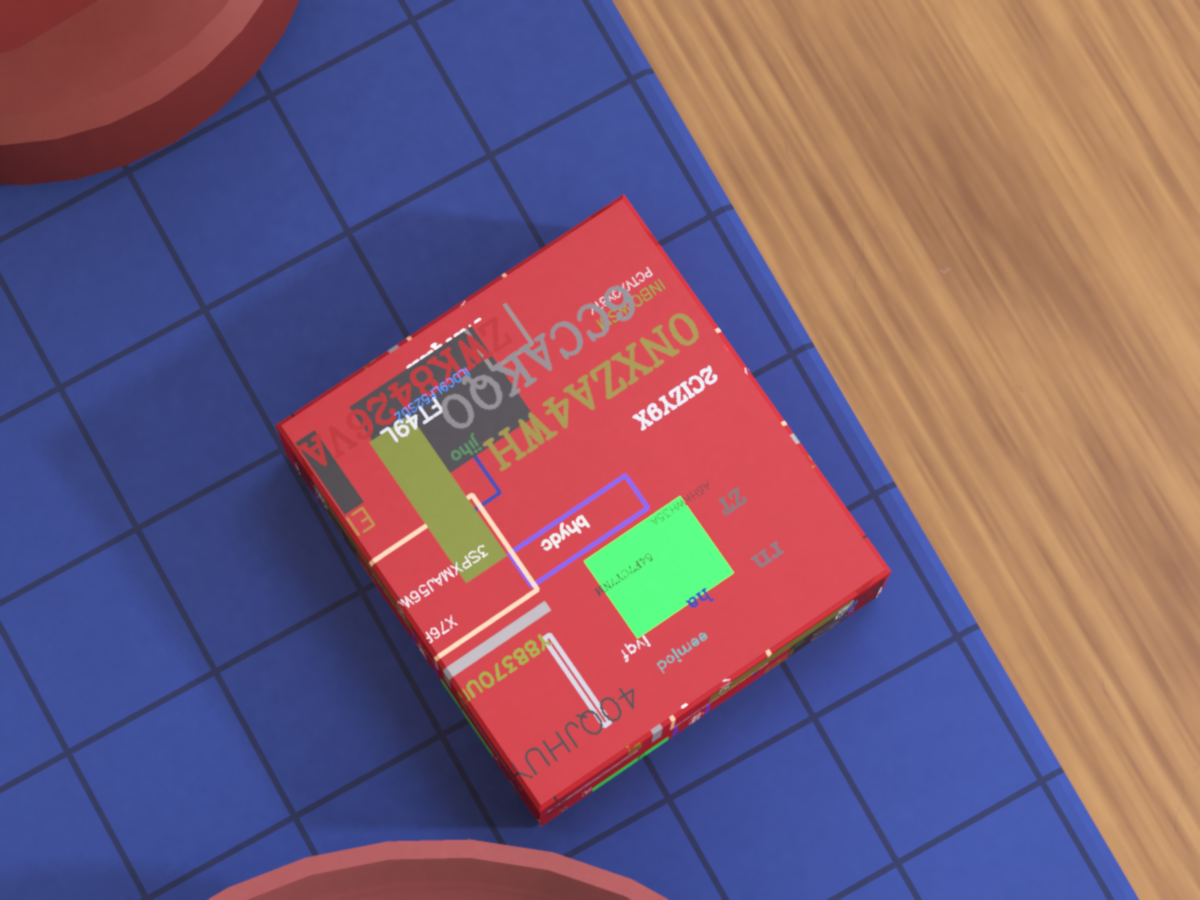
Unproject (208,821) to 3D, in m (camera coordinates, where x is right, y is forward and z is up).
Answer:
(-0.069, 0.670, -0.065)

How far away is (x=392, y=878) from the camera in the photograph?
635mm

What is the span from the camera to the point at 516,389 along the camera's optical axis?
25.86 inches

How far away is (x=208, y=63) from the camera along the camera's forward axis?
66.4cm

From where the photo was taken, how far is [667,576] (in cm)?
65.1

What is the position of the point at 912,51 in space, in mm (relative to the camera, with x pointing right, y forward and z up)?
(115, 1404, 147)

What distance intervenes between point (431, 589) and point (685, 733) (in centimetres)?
5.7

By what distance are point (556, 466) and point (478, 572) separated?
2.3cm

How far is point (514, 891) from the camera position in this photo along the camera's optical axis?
637mm

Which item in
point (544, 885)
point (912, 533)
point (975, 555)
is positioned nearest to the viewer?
point (544, 885)

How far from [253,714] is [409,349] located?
2.83 inches

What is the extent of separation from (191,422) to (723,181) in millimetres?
725

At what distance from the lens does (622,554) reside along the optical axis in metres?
0.651

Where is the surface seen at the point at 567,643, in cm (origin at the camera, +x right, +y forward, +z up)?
(-0.6, 64.8, -3.3)

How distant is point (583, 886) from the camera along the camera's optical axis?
0.631 meters

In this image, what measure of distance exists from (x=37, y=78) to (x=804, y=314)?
745mm

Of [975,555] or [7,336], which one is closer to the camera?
[7,336]

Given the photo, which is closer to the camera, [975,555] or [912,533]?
[912,533]

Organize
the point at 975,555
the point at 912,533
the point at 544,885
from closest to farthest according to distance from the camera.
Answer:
the point at 544,885
the point at 912,533
the point at 975,555

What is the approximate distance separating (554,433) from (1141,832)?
0.735 metres

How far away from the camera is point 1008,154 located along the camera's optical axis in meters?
1.396

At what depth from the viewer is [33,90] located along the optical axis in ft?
2.163
